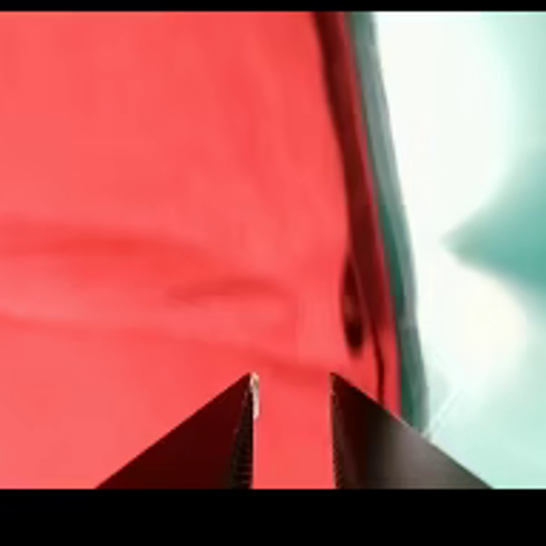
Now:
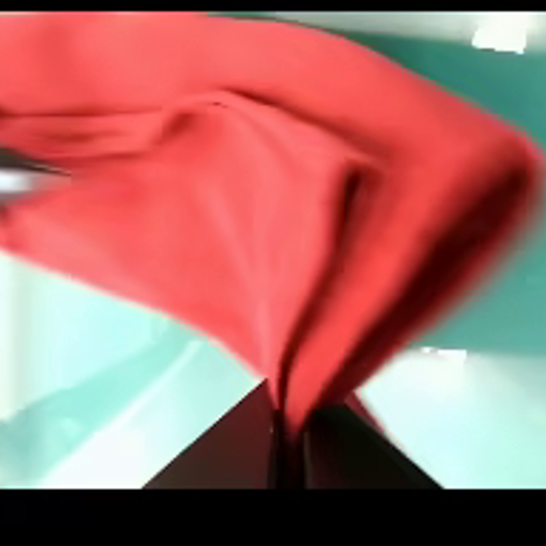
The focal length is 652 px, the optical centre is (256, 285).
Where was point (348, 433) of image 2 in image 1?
on the gripper
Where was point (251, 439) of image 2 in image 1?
on the gripper
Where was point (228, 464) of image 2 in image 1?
on the gripper
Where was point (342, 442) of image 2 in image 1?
on the gripper
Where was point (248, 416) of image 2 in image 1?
on the gripper
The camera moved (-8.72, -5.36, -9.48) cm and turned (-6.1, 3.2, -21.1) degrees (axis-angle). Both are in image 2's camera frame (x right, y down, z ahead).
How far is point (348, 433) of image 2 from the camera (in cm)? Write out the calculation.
Match in image 1: it moves with the camera, so can't triangulate
Depth by eye ~ 12.5 cm
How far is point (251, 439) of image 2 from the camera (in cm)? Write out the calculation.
Match in image 1: it moves with the camera, so can't triangulate
Depth by eye ~ 12.4 cm
